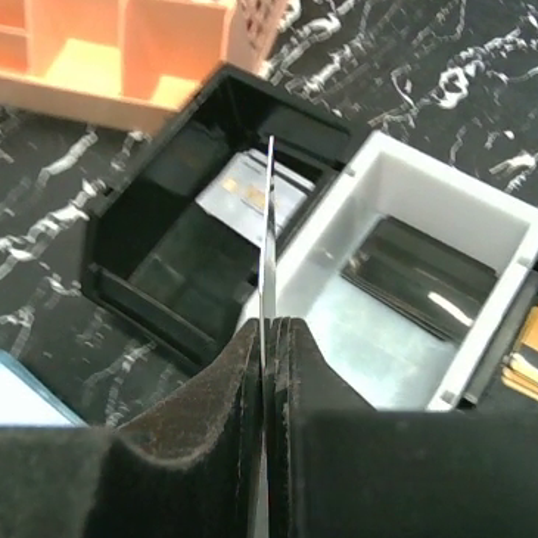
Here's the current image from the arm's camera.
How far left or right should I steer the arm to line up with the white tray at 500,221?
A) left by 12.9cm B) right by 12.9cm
B
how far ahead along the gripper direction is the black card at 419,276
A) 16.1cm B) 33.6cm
A
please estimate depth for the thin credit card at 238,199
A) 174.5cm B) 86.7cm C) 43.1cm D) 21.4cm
C
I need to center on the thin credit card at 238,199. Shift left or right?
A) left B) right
A
